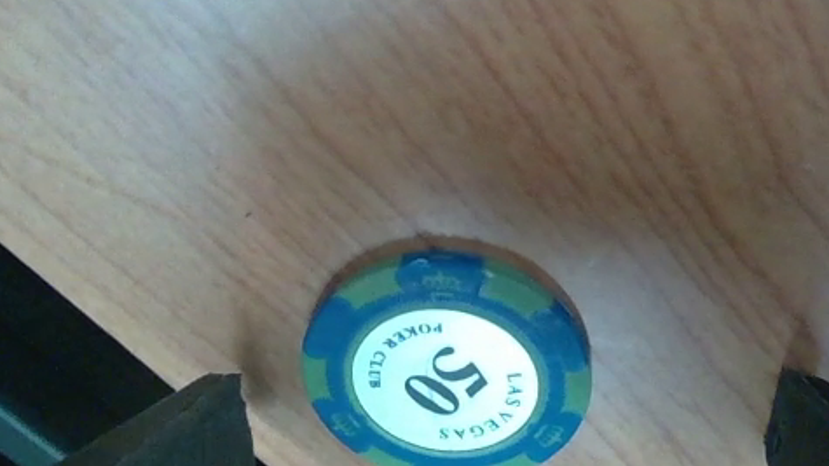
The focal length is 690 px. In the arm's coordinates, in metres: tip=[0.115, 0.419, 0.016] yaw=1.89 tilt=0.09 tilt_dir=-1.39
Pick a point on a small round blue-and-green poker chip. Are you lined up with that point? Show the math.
Small round blue-and-green poker chip: pixel (447, 365)
Spot straight below the gripper: (511, 410)
Offset right in the image ≈ -0.009 m
Offset up in the image ≈ 0.009 m
Image right, in the arm's axes = (cos(yaw), sin(yaw)) = (cos(1.89), sin(1.89)) = (-0.314, 0.949)
Image up, in the arm's axes = (-sin(yaw), cos(yaw)) = (-0.949, -0.314)
Move = offset right * image right + offset up * image up = -0.009 * (-0.314, 0.949) + 0.009 * (-0.949, -0.314) = (-0.006, -0.011) m
Goal = tip + move = (0.115, 0.419) + (-0.006, -0.011) = (0.109, 0.408) m
Distance to move = sqrt((-0.006)^2 + (-0.011)^2) = 0.013 m
Lined up (within 0.02 m)? 0.013 < 0.02, so yes
